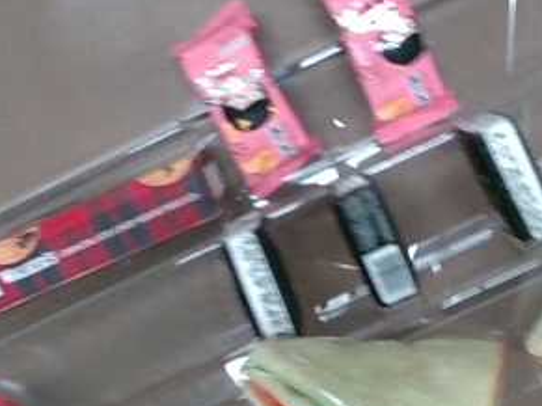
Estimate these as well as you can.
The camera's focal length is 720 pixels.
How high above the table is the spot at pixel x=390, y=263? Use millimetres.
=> 142 mm
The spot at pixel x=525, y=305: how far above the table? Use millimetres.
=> 0 mm
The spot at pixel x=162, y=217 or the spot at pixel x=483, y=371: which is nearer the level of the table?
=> The spot at pixel x=162, y=217
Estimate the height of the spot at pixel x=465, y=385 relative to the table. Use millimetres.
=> 197 mm
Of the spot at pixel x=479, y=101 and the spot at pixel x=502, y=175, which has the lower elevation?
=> The spot at pixel x=479, y=101
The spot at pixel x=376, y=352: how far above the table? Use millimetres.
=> 174 mm
